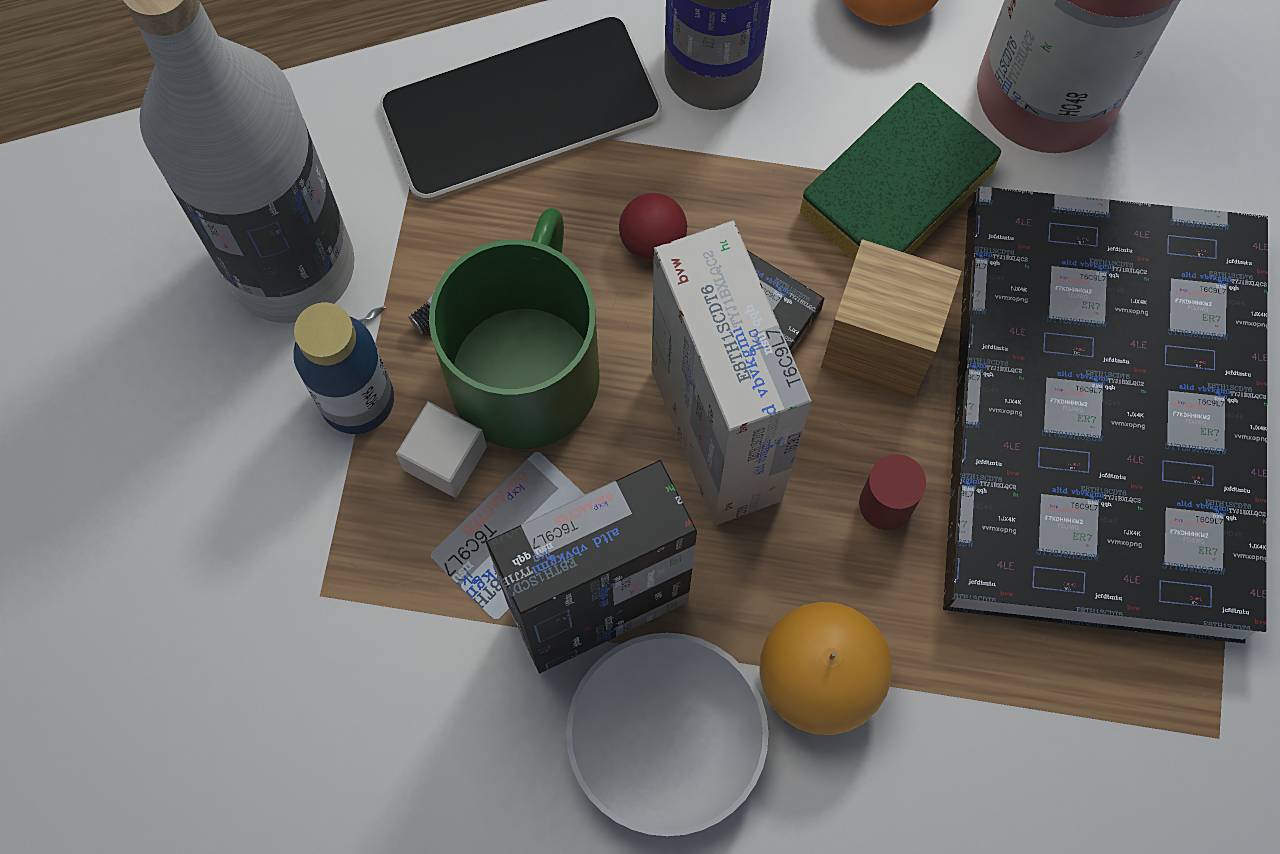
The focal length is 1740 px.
Q: Depth check: is the bottle at [241, 163] in front of the book at [1111, 416] from the camera's point of view?
A: yes
Q: depth from camera for point [1100, 521]
Use centimeters. A rough figure will do.
A: 94 cm
Q: How far off is the bowl at [667, 734] from whoever took this picture, in centimeters? A rough figure will do.
A: 94 cm
Q: In the actual world, the bowl at [667, 734] is how far from the book at [1111, 416], in centimeters? A rough figure will do.
A: 30 cm
Q: Please determine how far apart point [396, 109] and the bottle at [241, 163] are. Use centimeters. A rough figure will do.
A: 23 cm
Q: Roughly how far is point [1108, 461] from point [1003, 182] in the actual scene, in centimeters? A rough figure will do.
A: 19 cm
Q: Is the separation between point [396, 109] and the camera under 42 cm?
A: no
